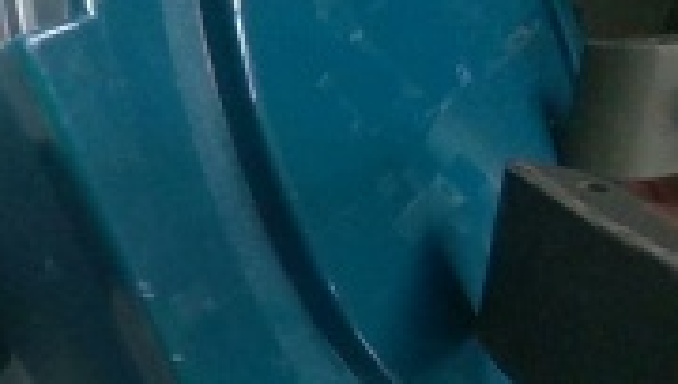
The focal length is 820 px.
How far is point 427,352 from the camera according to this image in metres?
0.09

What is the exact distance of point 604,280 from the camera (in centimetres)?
8.6

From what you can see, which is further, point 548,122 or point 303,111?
point 548,122

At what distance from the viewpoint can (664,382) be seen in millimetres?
78

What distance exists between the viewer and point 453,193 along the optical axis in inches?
4.30

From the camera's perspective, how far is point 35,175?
58 millimetres

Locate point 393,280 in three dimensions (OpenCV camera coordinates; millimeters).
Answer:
(6, 10, 93)

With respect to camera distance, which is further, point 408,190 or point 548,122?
point 548,122

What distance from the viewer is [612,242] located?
8.5 cm

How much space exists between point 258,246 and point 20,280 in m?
0.02

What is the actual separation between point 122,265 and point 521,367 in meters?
0.06

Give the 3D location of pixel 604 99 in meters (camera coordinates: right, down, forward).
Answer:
(0.042, -0.015, 0.147)

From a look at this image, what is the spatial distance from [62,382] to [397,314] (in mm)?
42

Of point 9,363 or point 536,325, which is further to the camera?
point 536,325

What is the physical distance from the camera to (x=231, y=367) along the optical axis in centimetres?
6.6

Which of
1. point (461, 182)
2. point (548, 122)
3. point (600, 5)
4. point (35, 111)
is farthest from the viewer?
point (600, 5)

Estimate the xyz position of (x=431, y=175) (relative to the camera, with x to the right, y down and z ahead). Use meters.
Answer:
(0.011, -0.002, 0.105)

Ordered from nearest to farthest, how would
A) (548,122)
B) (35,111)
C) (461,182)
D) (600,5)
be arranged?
1. (35,111)
2. (461,182)
3. (548,122)
4. (600,5)

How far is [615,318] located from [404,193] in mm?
26

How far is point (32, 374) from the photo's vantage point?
0.07 meters

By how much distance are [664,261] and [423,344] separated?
0.086 ft

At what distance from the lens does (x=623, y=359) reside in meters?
0.08
